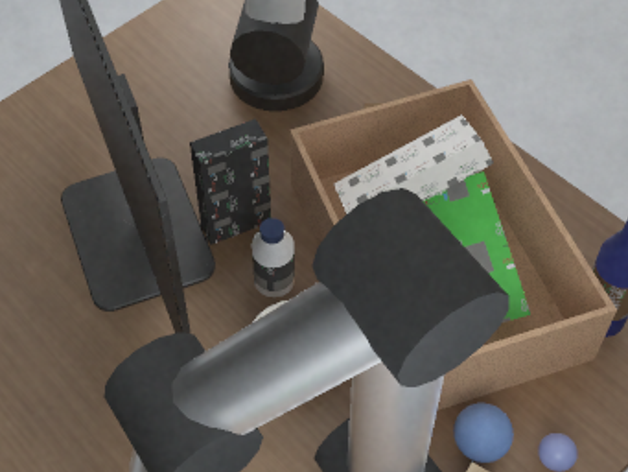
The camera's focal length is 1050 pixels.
Let me check the distance from the ball located at x=557, y=452 to the surface at x=507, y=345. Use a full sentence.
The 3D distance between the ball located at x=557, y=452 and the surface at x=507, y=345 comes to 0.13 m.
Is the box located at x=232, y=181 out past 3 m from the camera?
no
Depth reading at the surface at x=564, y=257? Use a full sentence.
In this image, the depth of the surface at x=564, y=257 is roughly 1.30 m.
Nearer to camera: the surface at x=507, y=345, or the surface at x=512, y=238? Use a full sentence.
Comparing the surface at x=507, y=345 with the surface at x=512, y=238, the nearer to the camera is the surface at x=507, y=345.
